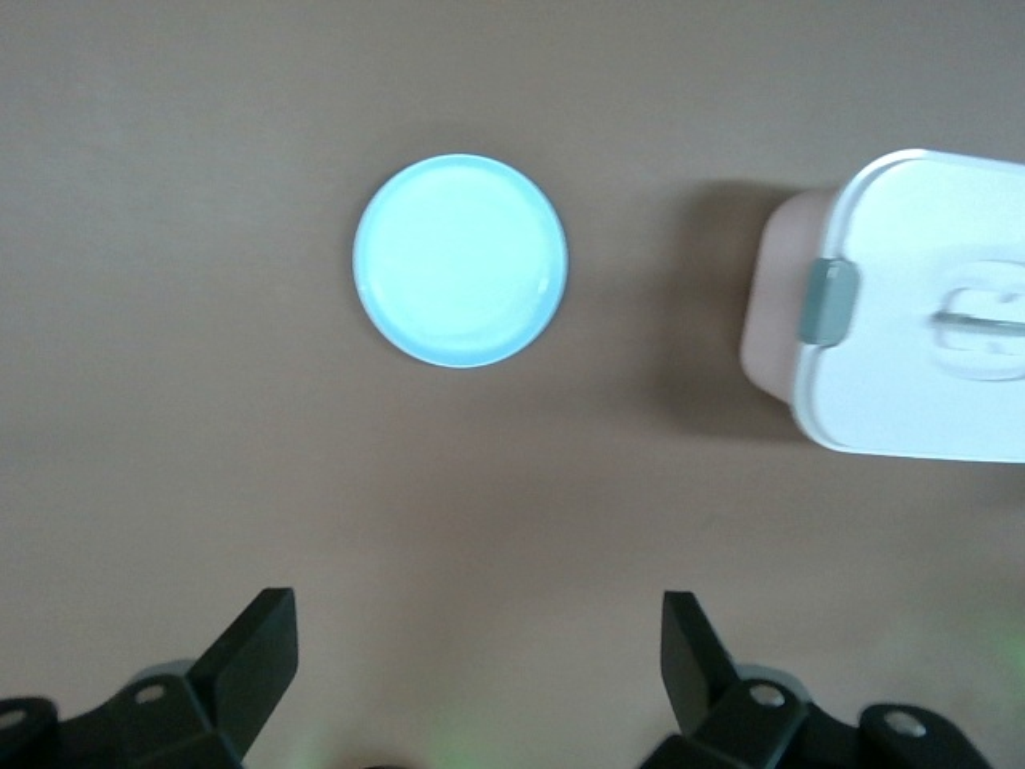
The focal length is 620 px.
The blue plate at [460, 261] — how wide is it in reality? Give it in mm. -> My estimate is 191 millimeters.
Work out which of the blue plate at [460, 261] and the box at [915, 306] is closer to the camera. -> The box.
